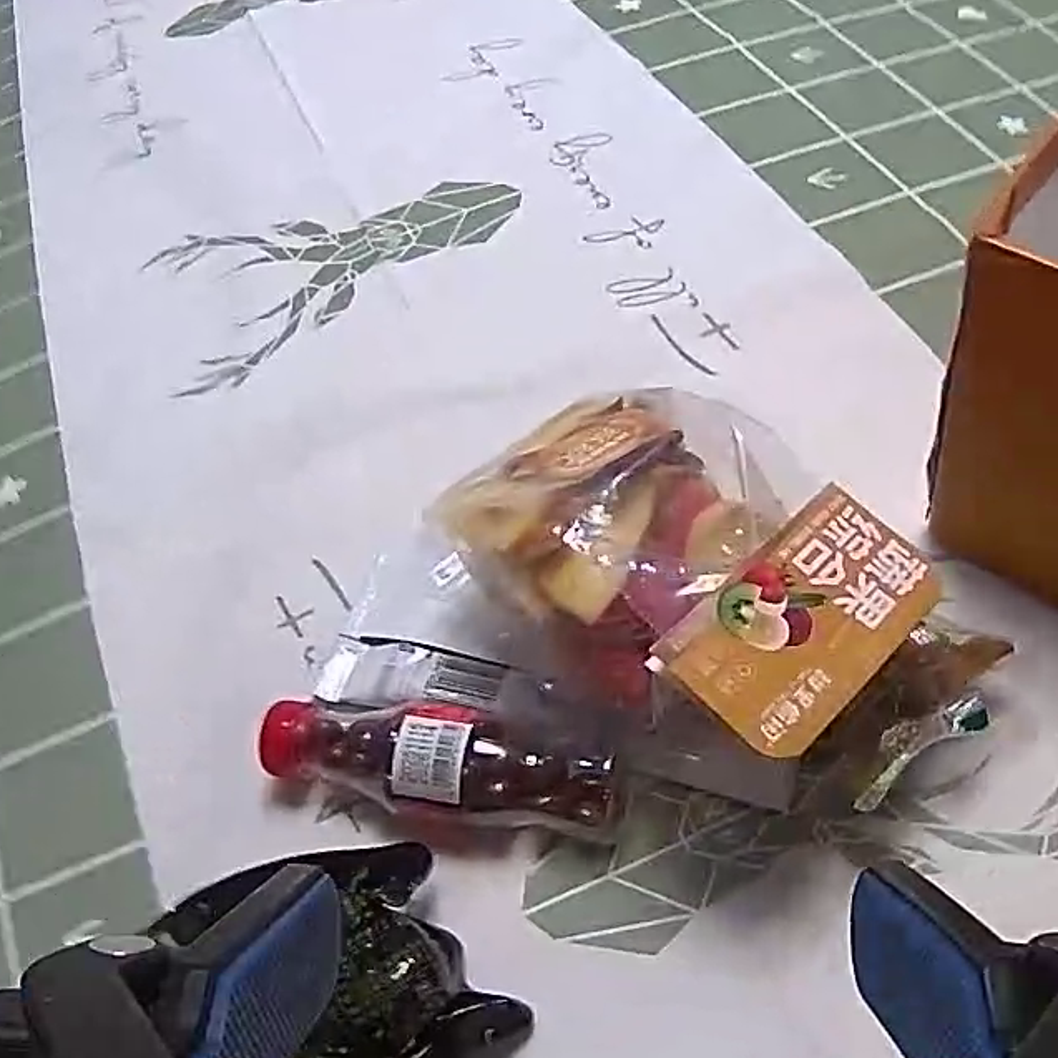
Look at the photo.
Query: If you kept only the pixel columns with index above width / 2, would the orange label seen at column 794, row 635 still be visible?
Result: yes
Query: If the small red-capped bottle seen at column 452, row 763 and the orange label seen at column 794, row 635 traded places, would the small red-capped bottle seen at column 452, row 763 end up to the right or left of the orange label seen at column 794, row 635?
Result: right
